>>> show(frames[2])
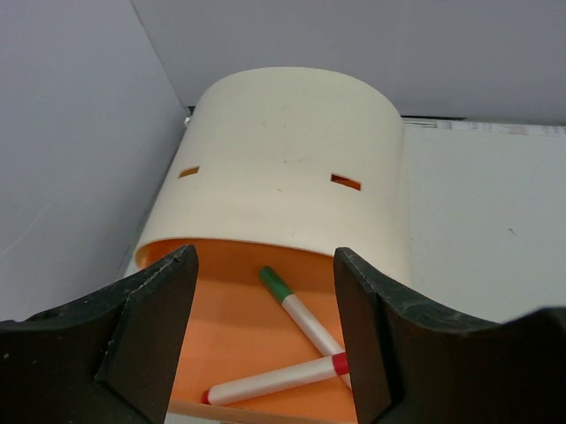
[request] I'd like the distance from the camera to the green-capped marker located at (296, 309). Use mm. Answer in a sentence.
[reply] The distance between the lens and the green-capped marker located at (296, 309) is 247 millimetres.
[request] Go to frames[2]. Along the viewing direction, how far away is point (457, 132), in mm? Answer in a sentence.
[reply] Point (457, 132) sits 536 millimetres from the camera.
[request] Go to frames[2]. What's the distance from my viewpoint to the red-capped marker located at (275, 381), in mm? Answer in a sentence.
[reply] The red-capped marker located at (275, 381) is at a depth of 221 millimetres.
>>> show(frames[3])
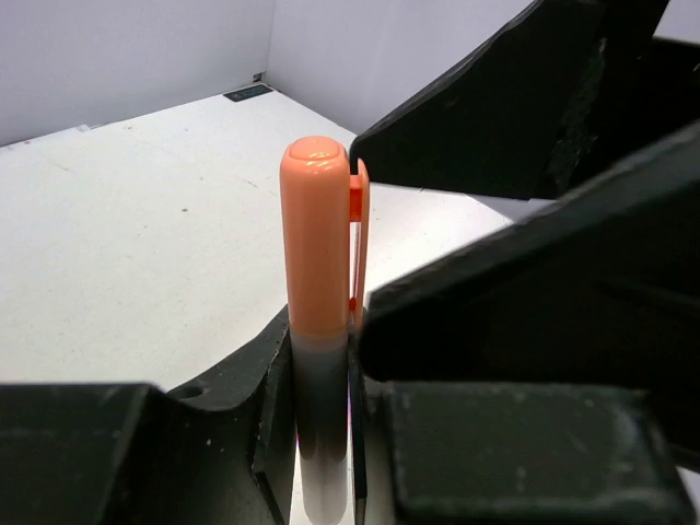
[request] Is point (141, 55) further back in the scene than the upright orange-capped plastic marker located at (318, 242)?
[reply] Yes.
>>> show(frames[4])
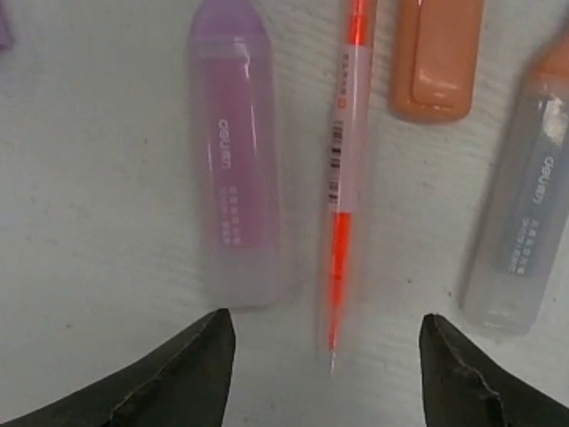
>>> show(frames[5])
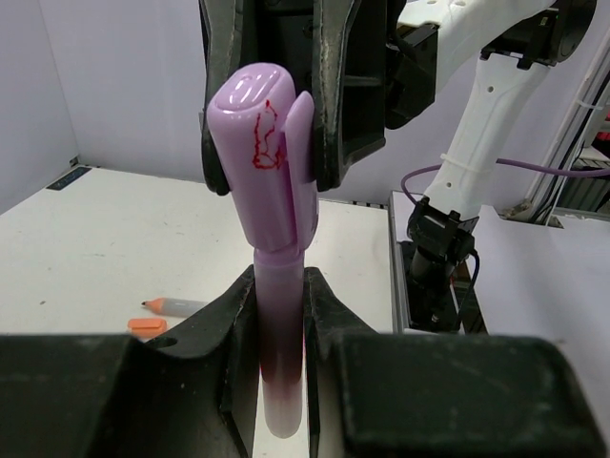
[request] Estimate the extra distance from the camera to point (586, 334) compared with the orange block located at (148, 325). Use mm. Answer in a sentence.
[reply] The extra depth of point (586, 334) over the orange block located at (148, 325) is 71 millimetres.
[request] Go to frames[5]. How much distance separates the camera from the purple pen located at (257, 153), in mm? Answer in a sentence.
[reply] The depth of the purple pen located at (257, 153) is 76 millimetres.
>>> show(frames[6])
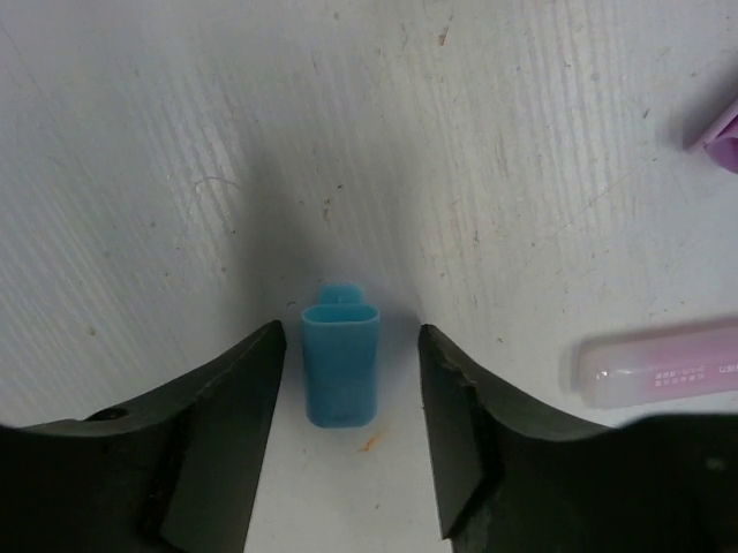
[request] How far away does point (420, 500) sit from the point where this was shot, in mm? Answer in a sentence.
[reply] Relative to the camera, point (420, 500) sits at a depth of 182 millimetres.
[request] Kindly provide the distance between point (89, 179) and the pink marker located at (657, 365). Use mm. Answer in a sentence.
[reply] The pink marker located at (657, 365) lies at a distance from point (89, 179) of about 186 millimetres.
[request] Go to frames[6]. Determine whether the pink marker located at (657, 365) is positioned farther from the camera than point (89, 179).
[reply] Yes.
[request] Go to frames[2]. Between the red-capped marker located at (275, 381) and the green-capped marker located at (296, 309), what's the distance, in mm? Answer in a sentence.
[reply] From the red-capped marker located at (275, 381) to the green-capped marker located at (296, 309) it is 49 millimetres.
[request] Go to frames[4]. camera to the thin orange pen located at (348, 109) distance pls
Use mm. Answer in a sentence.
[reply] Looking through the camera, the thin orange pen located at (348, 109) is about 182 millimetres away.
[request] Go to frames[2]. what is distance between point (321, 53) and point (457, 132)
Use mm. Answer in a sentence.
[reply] The actual distance between point (321, 53) and point (457, 132) is close to 243 millimetres.
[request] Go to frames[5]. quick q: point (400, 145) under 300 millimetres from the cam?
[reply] No.
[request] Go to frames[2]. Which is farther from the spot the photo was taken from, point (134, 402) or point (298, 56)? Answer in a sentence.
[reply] Seen from the camera, of point (134, 402) and point (298, 56) the further one is point (298, 56).
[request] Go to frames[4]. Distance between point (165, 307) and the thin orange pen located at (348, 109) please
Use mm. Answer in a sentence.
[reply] Measured in 3D, the distance from point (165, 307) to the thin orange pen located at (348, 109) is 85 millimetres.
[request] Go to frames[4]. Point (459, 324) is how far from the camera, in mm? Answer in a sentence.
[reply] The camera sees point (459, 324) at a depth of 198 millimetres.
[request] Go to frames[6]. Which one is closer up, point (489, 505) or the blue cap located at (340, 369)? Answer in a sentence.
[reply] Of point (489, 505) and the blue cap located at (340, 369), the shallower in depth is point (489, 505).
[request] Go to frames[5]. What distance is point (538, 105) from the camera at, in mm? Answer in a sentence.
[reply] Measured from the camera, point (538, 105) is 692 millimetres away.
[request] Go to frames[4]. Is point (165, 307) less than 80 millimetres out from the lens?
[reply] No.
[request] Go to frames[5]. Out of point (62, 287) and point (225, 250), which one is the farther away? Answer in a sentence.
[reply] Checking point (62, 287) against point (225, 250), the farther from the camera turns out to be point (225, 250).
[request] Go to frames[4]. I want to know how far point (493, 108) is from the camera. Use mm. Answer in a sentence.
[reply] The distance from the camera to point (493, 108) comes out to 188 millimetres.
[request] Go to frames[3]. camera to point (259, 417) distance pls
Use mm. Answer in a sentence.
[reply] The estimated depth of point (259, 417) from the camera is 69 millimetres.
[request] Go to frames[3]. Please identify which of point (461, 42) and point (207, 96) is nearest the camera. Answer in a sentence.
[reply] For point (461, 42) versus point (207, 96), closer to the camera is point (461, 42).
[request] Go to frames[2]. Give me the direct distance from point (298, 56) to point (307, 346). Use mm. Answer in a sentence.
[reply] The real-world distance between point (298, 56) and point (307, 346) is approximately 439 millimetres.
